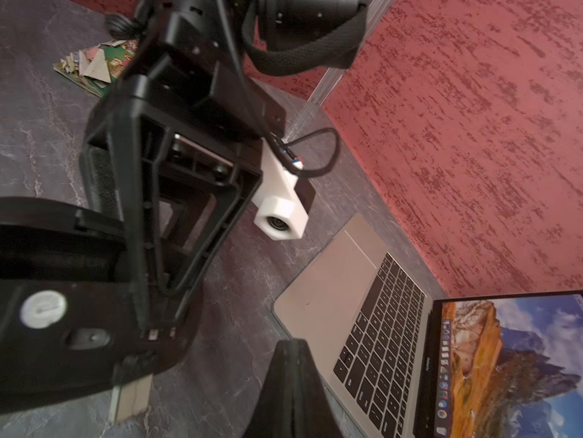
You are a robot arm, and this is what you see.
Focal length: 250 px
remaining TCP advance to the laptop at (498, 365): 13.7 centimeters.
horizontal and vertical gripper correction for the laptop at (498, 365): Right: 26.3 centimeters; down: 21.0 centimeters.
